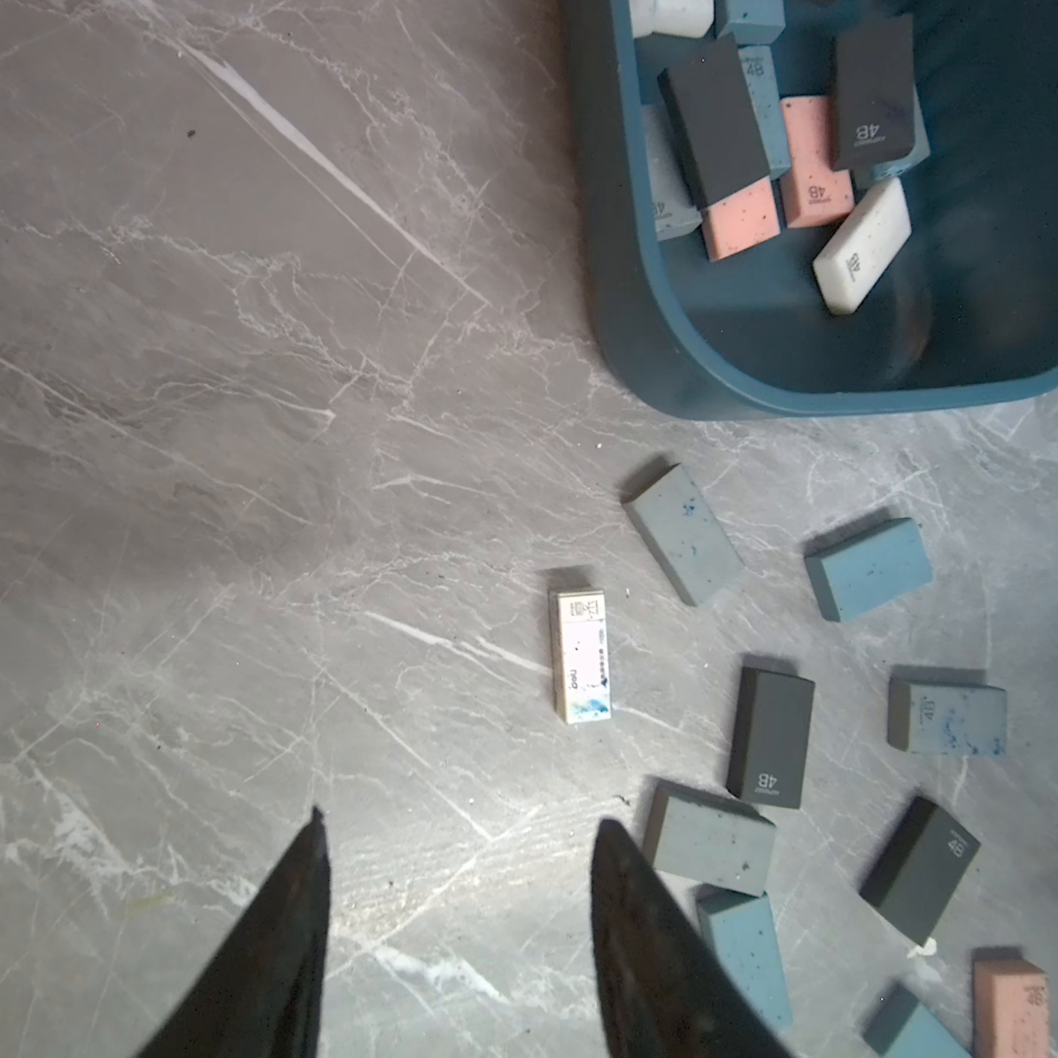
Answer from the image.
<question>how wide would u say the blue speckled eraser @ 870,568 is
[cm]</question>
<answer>2.7cm</answer>
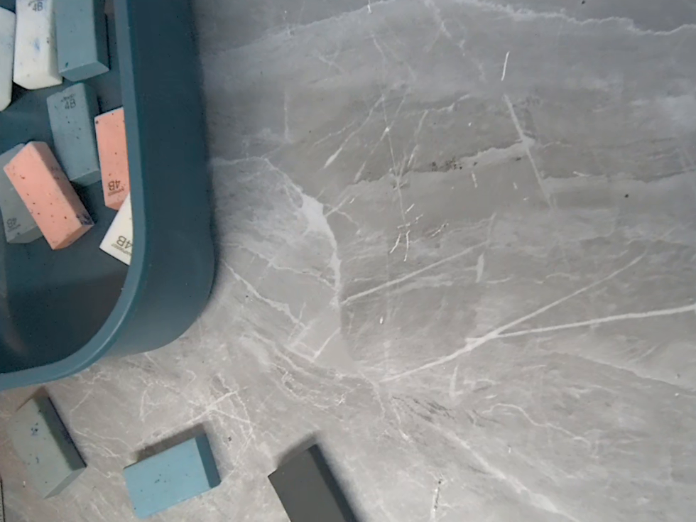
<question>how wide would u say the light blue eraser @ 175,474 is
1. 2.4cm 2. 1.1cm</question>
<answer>1</answer>
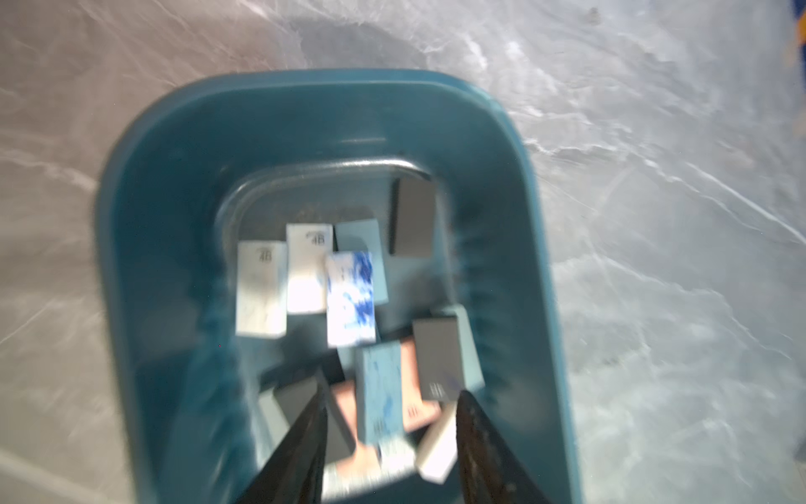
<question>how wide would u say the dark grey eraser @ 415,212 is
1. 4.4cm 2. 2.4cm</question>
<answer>2</answer>
